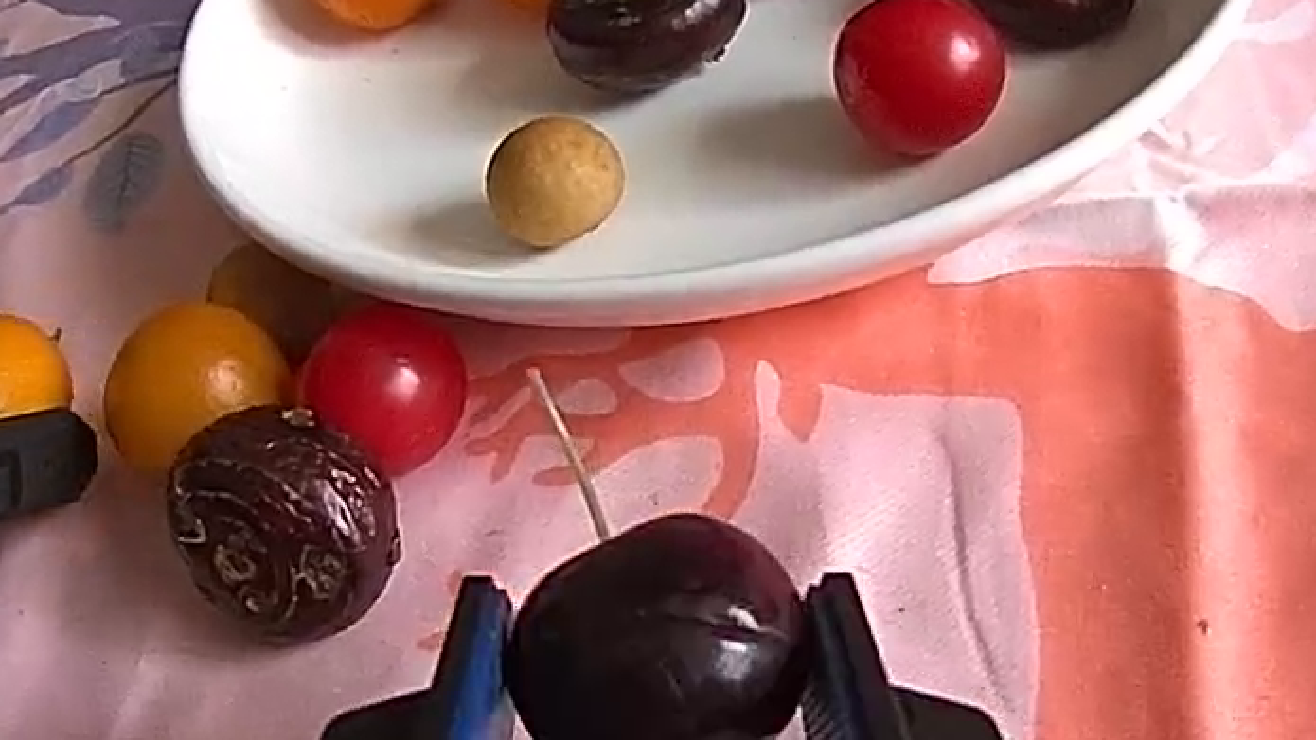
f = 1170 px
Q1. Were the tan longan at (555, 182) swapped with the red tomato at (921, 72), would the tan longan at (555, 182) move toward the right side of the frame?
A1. yes

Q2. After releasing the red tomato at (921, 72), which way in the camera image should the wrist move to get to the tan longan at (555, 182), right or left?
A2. left

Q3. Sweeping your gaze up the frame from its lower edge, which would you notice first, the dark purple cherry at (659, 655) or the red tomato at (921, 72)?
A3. the dark purple cherry

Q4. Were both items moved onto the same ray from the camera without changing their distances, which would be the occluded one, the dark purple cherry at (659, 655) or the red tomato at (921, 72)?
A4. the red tomato

